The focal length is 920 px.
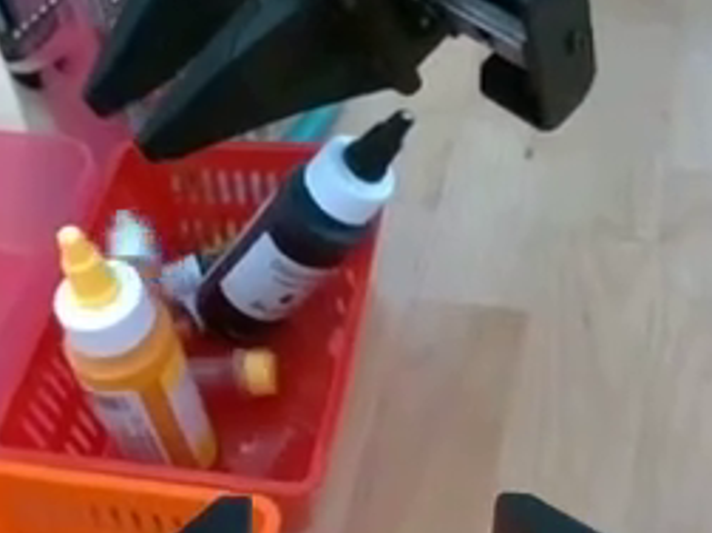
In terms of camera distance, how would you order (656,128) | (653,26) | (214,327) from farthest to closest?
1. (653,26)
2. (656,128)
3. (214,327)

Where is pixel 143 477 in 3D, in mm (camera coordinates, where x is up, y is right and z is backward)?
(-64, -64, -268)

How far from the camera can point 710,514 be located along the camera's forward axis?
306 millimetres

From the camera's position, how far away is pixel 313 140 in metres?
0.450

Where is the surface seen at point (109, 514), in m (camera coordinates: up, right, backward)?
(-0.077, -0.077, -0.274)

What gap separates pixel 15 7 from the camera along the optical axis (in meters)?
0.369

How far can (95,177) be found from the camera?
1.168 ft

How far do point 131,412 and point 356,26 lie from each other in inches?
5.22

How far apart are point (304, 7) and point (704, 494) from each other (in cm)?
20.5

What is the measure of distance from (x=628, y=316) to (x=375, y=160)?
127 millimetres

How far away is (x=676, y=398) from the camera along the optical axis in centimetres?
33.7

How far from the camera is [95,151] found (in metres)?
0.397

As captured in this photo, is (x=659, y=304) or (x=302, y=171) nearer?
(x=302, y=171)

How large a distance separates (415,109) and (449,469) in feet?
0.658

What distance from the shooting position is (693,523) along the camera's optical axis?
0.304m

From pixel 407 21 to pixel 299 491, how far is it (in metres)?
0.132

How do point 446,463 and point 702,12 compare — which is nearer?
point 446,463

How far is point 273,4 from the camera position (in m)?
0.246

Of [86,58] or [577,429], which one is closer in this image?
[577,429]

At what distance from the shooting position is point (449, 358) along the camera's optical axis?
358 mm

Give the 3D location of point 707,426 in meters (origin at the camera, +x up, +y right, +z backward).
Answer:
(-0.057, 0.123, -0.329)

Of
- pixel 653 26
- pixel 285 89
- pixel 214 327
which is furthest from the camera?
pixel 653 26

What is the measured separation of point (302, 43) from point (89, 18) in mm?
146
